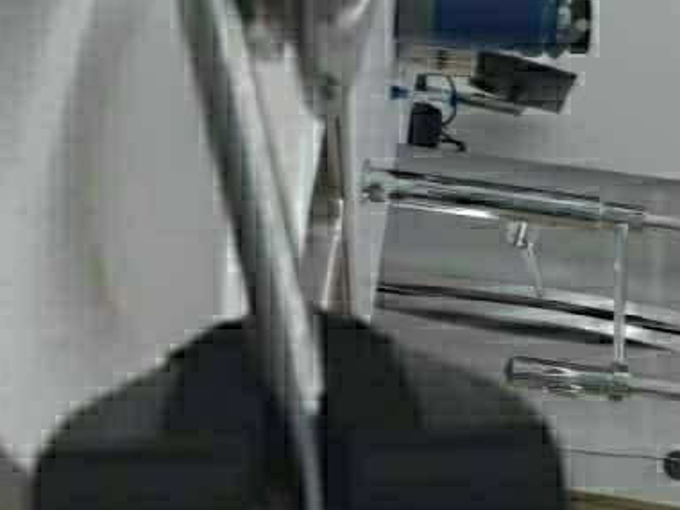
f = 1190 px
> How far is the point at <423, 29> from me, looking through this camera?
1.52 m.
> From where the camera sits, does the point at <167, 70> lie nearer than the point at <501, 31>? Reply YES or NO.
YES.
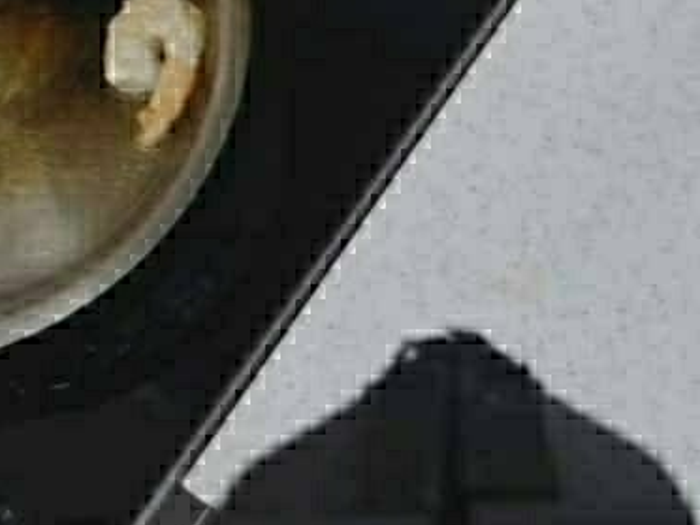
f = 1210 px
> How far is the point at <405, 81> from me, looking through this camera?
0.43 m.
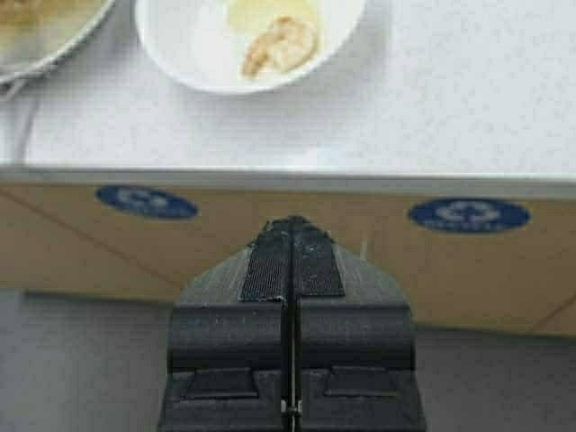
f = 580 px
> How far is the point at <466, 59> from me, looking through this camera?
0.37 m.
